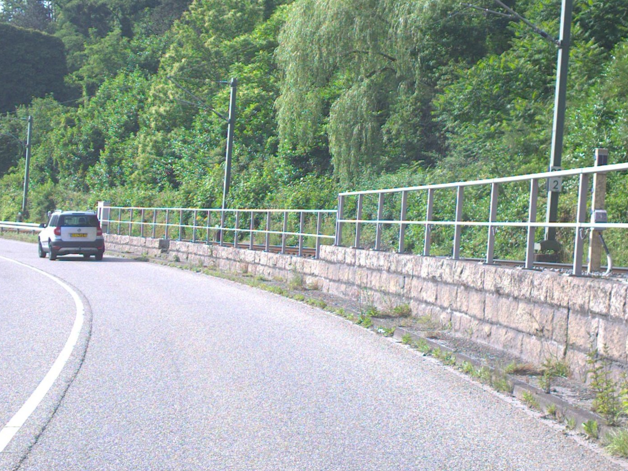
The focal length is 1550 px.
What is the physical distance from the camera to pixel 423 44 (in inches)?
2394

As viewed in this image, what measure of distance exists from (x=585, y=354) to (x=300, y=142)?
56.4 meters

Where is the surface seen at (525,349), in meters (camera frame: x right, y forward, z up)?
(2.30, 16.90, -1.23)

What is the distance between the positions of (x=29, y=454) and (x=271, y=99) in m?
68.9

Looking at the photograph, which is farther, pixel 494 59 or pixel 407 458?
pixel 494 59

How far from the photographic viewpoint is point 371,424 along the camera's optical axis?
11.6 metres

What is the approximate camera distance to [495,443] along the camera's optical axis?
1061cm

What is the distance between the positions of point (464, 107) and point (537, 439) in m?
44.4

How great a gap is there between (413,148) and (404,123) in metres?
3.26

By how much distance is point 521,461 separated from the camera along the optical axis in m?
9.87

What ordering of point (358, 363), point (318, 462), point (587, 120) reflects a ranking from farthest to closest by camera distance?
point (587, 120) > point (358, 363) > point (318, 462)

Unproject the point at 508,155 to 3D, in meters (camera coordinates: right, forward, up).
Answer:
(5.78, 46.25, 2.36)

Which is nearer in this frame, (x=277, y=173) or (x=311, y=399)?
(x=311, y=399)

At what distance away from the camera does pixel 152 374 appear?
1507 cm

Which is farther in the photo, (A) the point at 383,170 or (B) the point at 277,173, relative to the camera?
(B) the point at 277,173

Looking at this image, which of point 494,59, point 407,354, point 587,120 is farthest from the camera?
point 494,59

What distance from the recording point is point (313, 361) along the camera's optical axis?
16.7 metres

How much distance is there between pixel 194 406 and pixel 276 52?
2604 inches

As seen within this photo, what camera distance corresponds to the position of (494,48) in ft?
194

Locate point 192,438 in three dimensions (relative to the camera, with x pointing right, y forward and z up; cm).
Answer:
(-85, 1076, -141)

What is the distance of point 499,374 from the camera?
14573mm

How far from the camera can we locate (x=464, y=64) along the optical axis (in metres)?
57.8

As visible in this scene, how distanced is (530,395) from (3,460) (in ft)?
17.8
